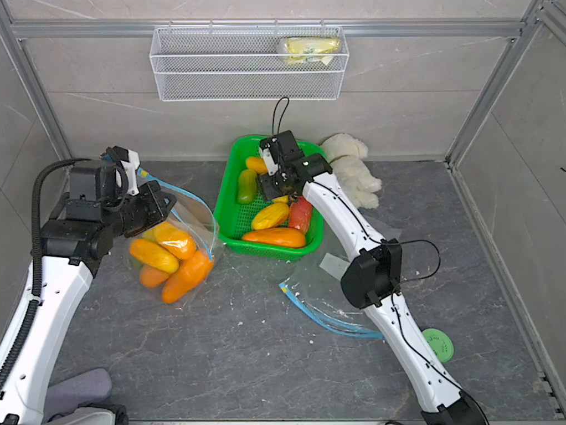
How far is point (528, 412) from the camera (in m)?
0.796
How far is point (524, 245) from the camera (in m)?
0.990
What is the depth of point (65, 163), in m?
0.598
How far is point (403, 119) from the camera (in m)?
1.161
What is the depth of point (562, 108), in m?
0.864
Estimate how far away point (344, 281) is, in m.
0.759
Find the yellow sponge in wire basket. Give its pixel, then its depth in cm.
(297, 49), 86.9 cm
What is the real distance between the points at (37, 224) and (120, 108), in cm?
68.1
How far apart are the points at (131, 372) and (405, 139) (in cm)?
96.5
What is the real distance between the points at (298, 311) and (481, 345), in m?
0.400
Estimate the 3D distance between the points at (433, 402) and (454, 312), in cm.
32.0
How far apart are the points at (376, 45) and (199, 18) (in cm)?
43.5
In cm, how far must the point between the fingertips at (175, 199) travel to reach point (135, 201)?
11.5
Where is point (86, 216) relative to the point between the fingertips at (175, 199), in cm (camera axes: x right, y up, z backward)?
-9.0, -2.1, 19.8
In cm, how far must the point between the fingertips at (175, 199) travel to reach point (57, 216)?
23.4
